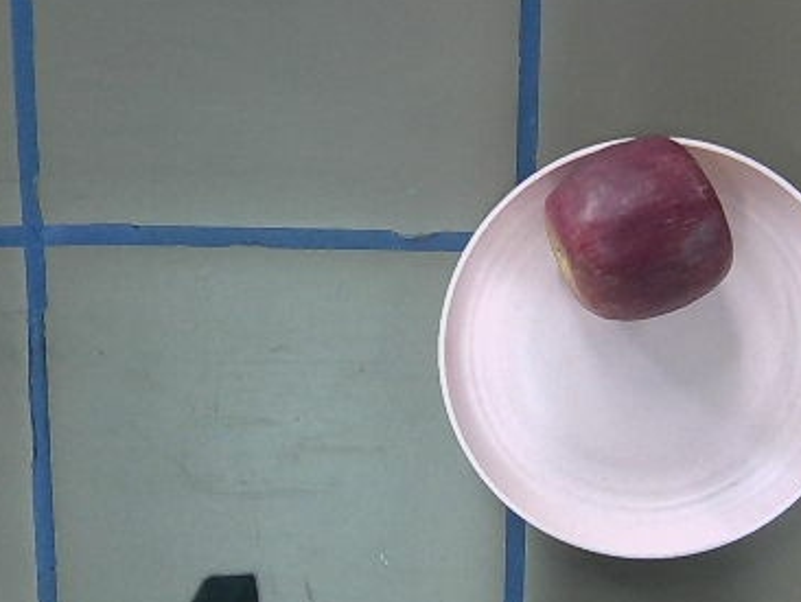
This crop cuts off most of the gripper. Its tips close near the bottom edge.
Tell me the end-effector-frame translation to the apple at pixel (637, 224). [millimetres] right: 41, up: 36 and forward: 270
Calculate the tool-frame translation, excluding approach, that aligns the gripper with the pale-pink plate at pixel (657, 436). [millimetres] right: 62 and down: 74
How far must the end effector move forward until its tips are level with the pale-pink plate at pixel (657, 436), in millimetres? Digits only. 337
